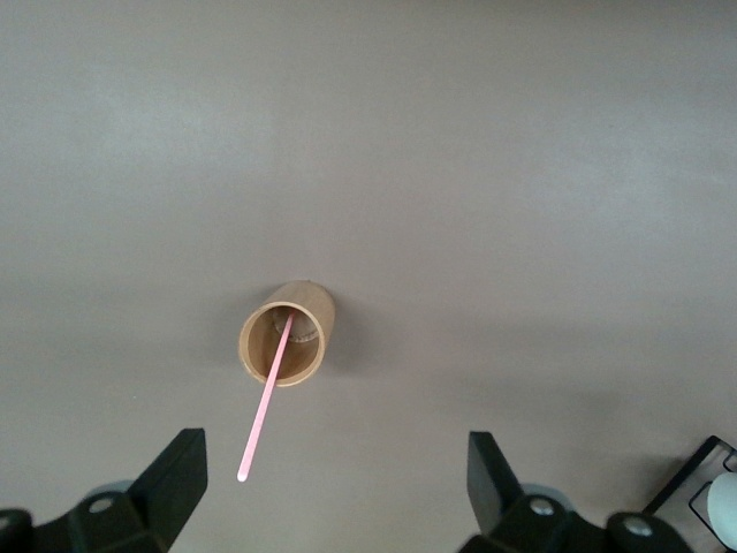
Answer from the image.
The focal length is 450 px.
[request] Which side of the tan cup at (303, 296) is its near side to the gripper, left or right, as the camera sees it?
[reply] right
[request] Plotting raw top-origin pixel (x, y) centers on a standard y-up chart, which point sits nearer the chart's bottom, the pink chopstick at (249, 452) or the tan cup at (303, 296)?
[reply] the tan cup
